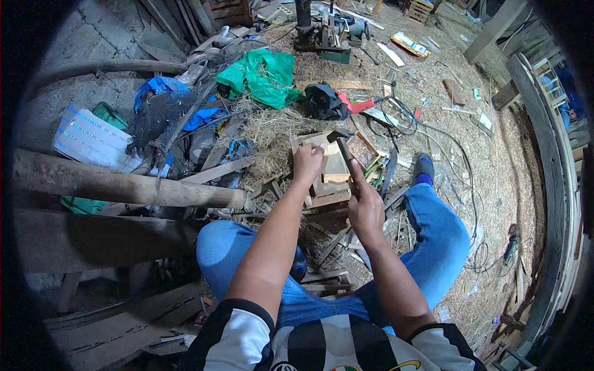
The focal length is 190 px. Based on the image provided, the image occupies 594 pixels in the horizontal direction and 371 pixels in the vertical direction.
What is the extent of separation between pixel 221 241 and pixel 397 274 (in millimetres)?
355

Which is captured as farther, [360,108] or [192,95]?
[360,108]

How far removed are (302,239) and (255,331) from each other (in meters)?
0.572

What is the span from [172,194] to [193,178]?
0.189 m

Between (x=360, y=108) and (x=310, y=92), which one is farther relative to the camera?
(x=360, y=108)

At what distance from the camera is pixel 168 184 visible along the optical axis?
1.500 feet

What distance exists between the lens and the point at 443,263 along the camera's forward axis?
33.2cm

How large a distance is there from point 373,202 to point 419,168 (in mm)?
614

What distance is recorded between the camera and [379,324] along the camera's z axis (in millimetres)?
344

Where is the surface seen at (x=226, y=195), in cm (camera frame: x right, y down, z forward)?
(-29.5, 1.6, 68.4)

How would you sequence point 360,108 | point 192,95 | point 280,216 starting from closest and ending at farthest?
1. point 280,216
2. point 192,95
3. point 360,108

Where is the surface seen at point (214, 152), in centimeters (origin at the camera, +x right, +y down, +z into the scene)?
(-38.2, -16.2, 73.7)

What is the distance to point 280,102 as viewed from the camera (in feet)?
2.518

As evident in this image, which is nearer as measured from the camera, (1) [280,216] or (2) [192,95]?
(1) [280,216]

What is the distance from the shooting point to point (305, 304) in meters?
0.404

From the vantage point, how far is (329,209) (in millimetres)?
804

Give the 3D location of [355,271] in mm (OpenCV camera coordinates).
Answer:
(234, 373, 801)

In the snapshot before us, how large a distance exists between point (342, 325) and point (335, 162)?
48.1 cm

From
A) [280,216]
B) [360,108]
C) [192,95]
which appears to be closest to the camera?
[280,216]

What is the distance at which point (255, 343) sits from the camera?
181mm

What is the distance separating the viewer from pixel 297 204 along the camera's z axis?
393mm

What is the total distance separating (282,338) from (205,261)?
0.691ft

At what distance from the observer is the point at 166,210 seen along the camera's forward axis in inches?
27.83
